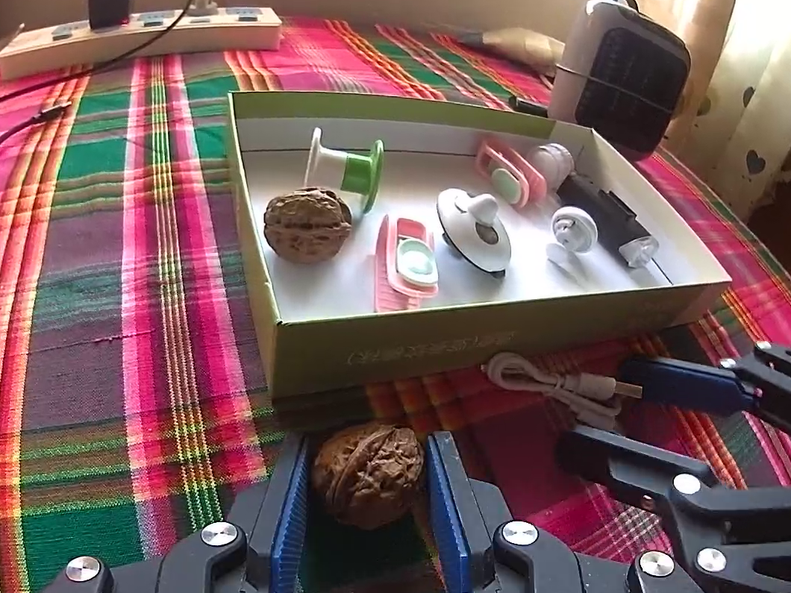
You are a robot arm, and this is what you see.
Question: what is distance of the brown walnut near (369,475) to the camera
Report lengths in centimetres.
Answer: 10.4 centimetres

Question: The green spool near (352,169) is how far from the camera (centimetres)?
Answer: 18.3 centimetres

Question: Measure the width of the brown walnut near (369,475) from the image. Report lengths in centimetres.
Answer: 2.8 centimetres

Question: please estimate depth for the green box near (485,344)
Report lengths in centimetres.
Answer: 14.8 centimetres

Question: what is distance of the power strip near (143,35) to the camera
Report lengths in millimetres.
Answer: 285 millimetres

